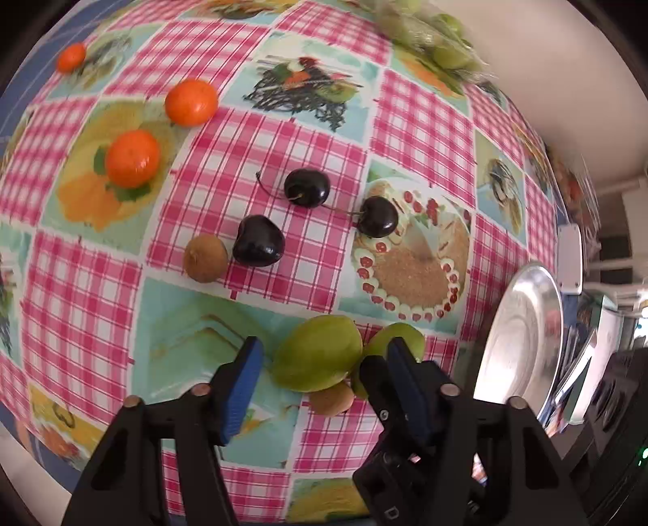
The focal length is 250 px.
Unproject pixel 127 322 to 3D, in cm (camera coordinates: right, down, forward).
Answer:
(-12.1, 2.8, 11.7)

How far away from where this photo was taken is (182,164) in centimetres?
13.1

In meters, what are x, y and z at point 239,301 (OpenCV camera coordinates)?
(-0.049, 0.014, 0.141)

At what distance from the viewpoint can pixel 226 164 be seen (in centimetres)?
14.0

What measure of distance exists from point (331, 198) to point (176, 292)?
0.116 meters

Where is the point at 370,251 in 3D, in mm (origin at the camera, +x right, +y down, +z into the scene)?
(33, -19, 168)

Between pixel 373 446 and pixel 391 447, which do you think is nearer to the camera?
pixel 391 447

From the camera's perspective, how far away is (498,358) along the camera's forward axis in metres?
0.211

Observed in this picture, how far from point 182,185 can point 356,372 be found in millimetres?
157

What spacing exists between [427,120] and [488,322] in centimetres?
20.0

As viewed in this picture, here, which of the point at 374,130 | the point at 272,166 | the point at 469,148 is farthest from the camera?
the point at 469,148

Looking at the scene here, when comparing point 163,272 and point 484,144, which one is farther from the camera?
point 484,144

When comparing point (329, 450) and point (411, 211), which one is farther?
point (411, 211)

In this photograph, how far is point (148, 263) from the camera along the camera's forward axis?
0.406ft

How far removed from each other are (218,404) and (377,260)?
0.440 ft

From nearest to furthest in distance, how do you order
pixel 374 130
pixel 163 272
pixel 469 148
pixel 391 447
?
pixel 391 447, pixel 163 272, pixel 374 130, pixel 469 148

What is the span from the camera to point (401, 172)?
178 mm

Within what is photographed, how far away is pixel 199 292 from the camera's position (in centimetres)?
13.3

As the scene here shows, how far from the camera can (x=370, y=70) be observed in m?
0.177

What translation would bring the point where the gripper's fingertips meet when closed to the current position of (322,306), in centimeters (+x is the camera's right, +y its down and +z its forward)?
(0.0, -1.7, 2.5)

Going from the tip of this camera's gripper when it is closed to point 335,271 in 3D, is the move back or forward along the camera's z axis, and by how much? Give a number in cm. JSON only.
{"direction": "forward", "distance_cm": 2.8}

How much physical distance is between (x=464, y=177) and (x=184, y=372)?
28.5cm

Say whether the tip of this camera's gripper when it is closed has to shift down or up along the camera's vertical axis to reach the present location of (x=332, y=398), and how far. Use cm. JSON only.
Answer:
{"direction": "down", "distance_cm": 3.6}

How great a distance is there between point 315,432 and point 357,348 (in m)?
0.075

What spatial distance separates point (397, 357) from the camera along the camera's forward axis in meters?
0.097

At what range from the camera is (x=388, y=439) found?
82mm

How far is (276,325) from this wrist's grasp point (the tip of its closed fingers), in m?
0.033
